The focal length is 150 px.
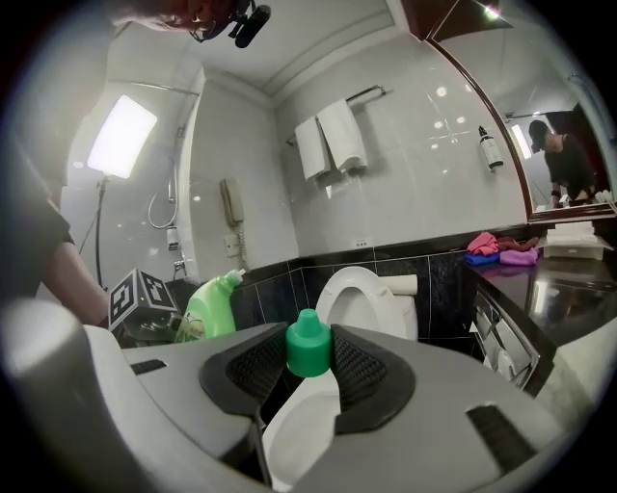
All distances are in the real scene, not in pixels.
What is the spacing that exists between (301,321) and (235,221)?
59.2 cm

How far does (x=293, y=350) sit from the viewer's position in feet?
0.293

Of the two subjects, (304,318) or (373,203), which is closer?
(304,318)

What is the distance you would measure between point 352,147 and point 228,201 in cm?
57.3

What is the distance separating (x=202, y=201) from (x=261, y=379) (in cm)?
65.9

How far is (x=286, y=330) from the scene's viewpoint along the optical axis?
0.100 m

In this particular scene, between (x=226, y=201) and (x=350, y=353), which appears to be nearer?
(x=350, y=353)

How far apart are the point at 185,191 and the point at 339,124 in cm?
76.3

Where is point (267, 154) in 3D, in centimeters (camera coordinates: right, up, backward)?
(-28.0, 59.4, -81.8)

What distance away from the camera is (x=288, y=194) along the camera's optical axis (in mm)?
907

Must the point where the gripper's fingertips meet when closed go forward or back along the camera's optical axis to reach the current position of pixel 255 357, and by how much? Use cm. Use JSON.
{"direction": "back", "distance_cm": 4.1}

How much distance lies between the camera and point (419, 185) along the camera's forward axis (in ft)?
1.608

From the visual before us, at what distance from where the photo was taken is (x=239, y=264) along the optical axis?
603mm

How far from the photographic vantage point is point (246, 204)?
26.39 inches

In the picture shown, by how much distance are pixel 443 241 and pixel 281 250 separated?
0.778 metres

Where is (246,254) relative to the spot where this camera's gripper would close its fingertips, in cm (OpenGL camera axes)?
(-27.2, 2.2, -48.8)

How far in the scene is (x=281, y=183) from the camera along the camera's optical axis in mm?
887

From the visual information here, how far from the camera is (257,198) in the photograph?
0.729 m

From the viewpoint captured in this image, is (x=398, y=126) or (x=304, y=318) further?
(x=398, y=126)

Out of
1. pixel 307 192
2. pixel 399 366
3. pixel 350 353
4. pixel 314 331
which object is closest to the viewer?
pixel 399 366

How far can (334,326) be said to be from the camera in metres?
0.097

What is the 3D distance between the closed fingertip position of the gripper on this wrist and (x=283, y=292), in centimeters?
71.6

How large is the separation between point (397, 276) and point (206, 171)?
941 millimetres

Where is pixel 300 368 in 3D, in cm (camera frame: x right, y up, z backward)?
(-0.8, -8.6, -8.6)

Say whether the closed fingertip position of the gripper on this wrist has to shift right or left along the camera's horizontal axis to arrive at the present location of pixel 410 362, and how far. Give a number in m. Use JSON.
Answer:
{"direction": "right", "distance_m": 0.049}

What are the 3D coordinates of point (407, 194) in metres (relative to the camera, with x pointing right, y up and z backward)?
(0.400, 0.224, -0.527)

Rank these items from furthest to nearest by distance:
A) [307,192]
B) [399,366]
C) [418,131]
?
1. [307,192]
2. [418,131]
3. [399,366]
